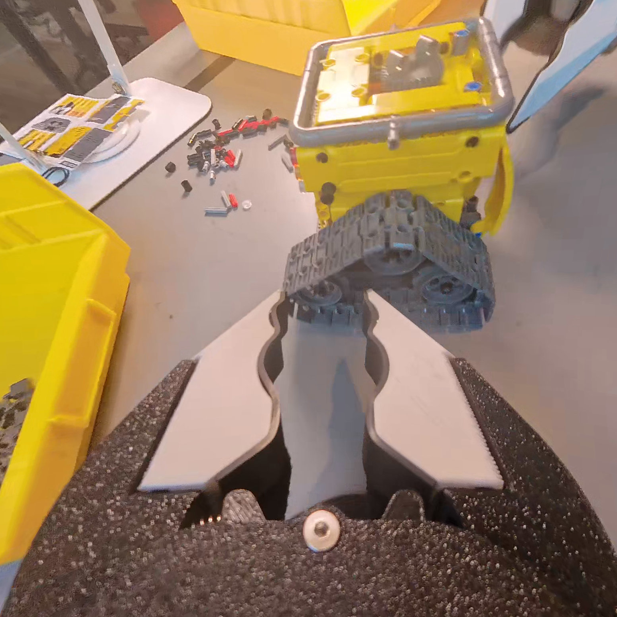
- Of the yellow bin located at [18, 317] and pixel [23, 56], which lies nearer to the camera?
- The yellow bin located at [18, 317]
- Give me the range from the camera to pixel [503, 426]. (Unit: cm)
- Roughly 7.0cm
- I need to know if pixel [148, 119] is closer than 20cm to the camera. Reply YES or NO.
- NO
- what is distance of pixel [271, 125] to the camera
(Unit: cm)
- Roughly 35.3cm
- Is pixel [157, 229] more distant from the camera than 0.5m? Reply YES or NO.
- NO
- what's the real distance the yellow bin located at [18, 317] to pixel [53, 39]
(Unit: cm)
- Roughly 303.7cm
